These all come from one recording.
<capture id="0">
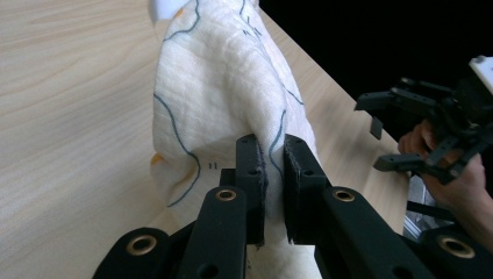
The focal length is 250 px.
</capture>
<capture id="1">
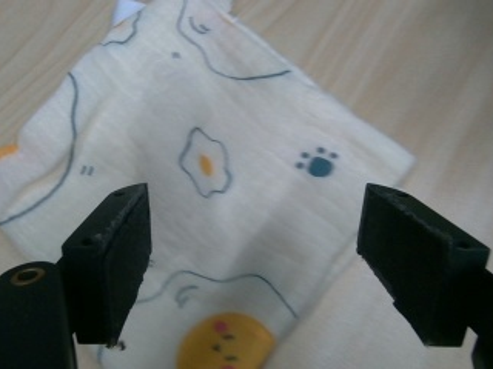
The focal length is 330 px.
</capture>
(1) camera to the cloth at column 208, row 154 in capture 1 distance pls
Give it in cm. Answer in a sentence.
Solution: The distance from the camera to the cloth at column 208, row 154 in capture 1 comes out to 16.2 cm.
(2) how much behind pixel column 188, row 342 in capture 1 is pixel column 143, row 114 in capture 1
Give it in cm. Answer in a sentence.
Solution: Relative to the camera, pixel column 143, row 114 in capture 1 is deeper than pixel column 188, row 342 in capture 1 by 3.4 cm.
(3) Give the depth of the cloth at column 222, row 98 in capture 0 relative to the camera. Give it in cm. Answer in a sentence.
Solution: The cloth at column 222, row 98 in capture 0 sits 10.1 cm from the camera.
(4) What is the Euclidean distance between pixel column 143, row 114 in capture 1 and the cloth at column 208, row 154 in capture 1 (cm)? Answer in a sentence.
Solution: The vector from pixel column 143, row 114 in capture 1 to the cloth at column 208, row 154 in capture 1 has a length of 4.0 cm.
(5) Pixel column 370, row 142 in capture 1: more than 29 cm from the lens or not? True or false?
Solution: false
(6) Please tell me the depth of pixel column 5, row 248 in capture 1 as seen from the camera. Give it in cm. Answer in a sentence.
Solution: Pixel column 5, row 248 in capture 1 is at a depth of 14.0 cm.
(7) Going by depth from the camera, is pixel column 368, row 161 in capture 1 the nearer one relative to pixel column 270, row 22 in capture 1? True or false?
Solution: true
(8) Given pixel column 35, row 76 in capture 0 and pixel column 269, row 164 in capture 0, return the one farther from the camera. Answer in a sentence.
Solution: As for pixel column 35, row 76 in capture 0 and pixel column 269, row 164 in capture 0, the farther away is pixel column 35, row 76 in capture 0.
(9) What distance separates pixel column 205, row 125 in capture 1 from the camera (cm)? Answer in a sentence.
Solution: From where the picture was taken, pixel column 205, row 125 in capture 1 is about 16.7 cm away.
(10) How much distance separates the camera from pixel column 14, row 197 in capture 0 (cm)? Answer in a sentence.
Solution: The distance from the camera to pixel column 14, row 197 in capture 0 comes out to 15.1 cm.
